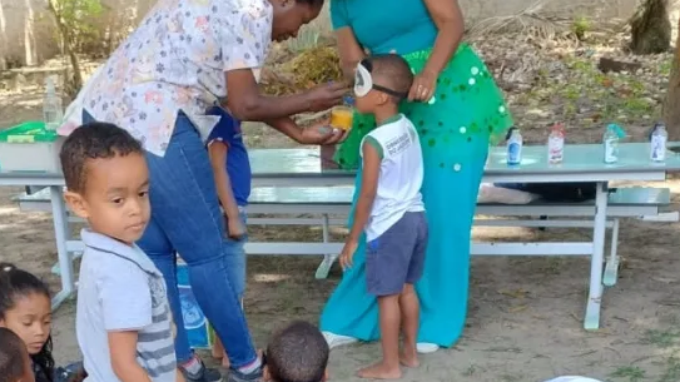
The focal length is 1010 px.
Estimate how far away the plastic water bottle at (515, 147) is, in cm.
466.4
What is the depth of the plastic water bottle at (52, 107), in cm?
551.2
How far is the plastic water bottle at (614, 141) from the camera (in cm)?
450.8
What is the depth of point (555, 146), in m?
4.543
